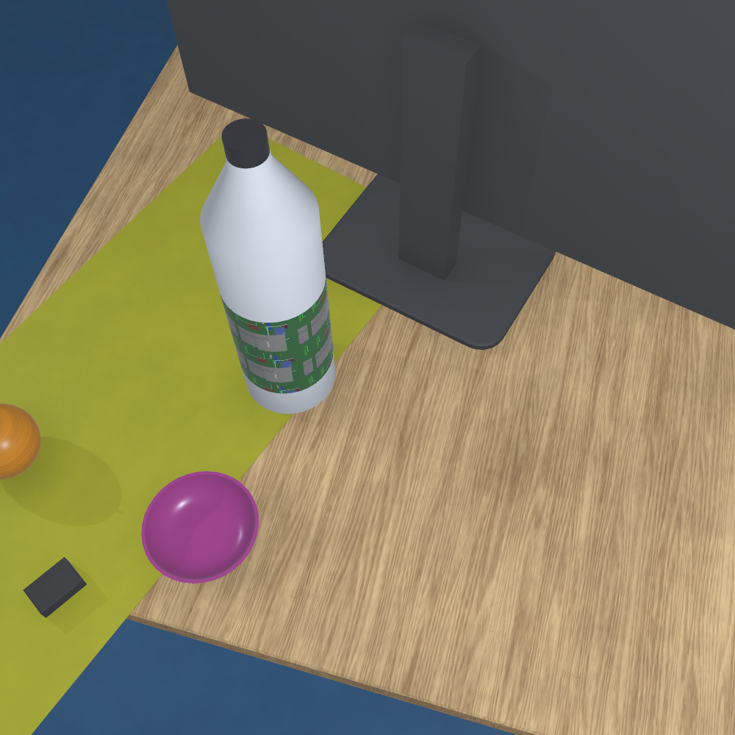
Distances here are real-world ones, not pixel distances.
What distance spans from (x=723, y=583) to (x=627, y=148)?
1.214ft

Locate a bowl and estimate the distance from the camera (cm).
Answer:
[200, 527], 73.0 cm

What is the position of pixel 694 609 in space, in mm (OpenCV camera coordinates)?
(271, 201, 690)

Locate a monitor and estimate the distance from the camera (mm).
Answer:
(497, 140), 704 mm

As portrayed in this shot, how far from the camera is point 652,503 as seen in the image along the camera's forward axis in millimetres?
738

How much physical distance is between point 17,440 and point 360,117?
1.393ft

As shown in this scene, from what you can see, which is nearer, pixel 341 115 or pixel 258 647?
pixel 258 647

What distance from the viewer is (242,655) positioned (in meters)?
1.56

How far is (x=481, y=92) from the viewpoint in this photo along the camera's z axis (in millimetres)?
673

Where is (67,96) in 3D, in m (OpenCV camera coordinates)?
(-0.856, -0.772, 2.365)

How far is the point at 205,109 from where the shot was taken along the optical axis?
1.01 m

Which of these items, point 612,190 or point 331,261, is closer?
point 612,190

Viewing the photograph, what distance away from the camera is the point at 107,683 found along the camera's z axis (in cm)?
154.2

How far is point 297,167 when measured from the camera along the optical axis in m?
0.95

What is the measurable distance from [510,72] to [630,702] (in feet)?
1.65

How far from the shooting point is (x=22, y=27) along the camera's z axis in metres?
2.53

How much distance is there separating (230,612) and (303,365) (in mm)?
217

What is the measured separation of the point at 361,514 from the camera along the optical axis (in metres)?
0.74

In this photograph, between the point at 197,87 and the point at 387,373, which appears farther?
the point at 197,87
